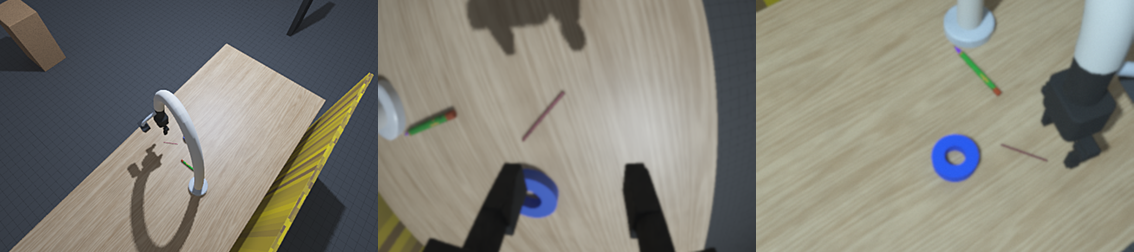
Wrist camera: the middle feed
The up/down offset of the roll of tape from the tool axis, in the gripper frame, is 4.0 inches down.
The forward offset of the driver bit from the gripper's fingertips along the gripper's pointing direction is 4.3 inches.
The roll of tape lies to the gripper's left.
